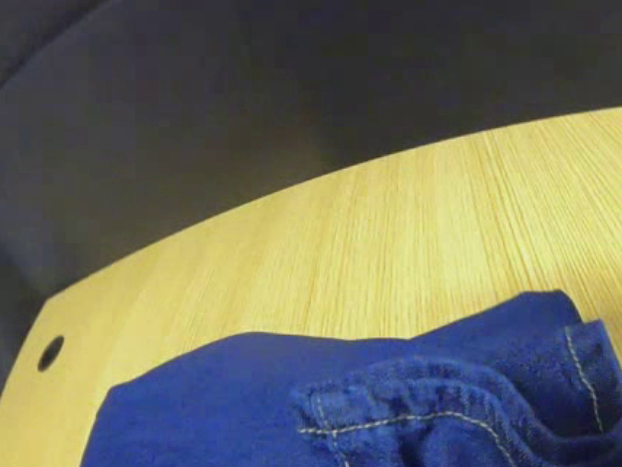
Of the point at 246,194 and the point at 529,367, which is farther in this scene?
the point at 246,194

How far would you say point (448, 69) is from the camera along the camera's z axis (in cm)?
29.0

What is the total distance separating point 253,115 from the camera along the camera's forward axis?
0.350 meters

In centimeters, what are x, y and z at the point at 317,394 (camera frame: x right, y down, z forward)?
(0.0, 7.1, 17.8)

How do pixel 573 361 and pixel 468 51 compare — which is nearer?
pixel 573 361

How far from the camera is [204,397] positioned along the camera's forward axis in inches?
9.00

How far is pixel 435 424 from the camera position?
0.144 metres

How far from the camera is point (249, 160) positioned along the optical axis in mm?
383

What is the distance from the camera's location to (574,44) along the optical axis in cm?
25.4

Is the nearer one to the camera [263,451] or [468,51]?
[263,451]

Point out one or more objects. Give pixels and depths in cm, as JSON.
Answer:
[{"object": "stitched cuff", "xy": [531, 456], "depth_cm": 11.6}]

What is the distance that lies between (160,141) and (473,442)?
353 millimetres

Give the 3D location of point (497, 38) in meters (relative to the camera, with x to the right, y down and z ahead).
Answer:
(0.101, -0.148, 0.263)

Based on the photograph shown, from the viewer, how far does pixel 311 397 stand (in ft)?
0.586

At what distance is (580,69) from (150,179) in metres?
0.354

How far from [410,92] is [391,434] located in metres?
0.255

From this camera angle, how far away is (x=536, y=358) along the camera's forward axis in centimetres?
14.6

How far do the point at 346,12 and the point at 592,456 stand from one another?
29.7 cm
